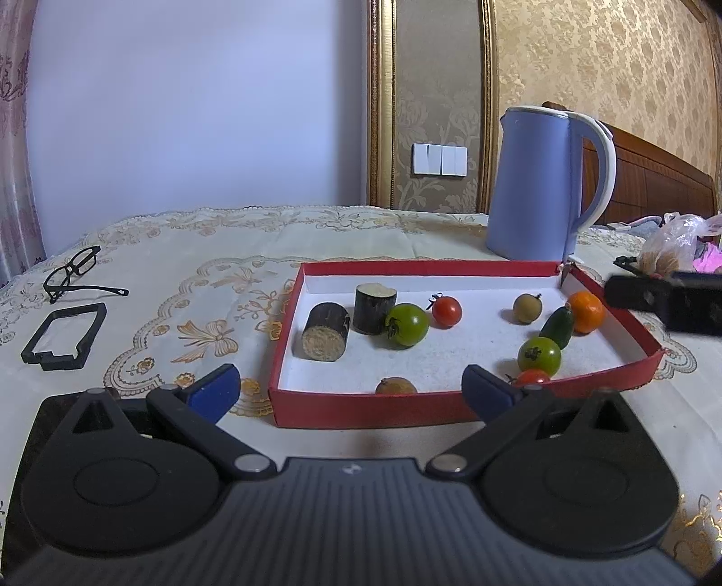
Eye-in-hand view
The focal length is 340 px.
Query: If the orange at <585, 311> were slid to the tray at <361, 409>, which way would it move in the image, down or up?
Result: down
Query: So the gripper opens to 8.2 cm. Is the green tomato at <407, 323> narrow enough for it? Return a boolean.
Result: true
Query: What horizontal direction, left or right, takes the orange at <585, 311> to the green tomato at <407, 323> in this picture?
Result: left
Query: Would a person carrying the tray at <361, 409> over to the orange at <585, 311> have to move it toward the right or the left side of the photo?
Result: right
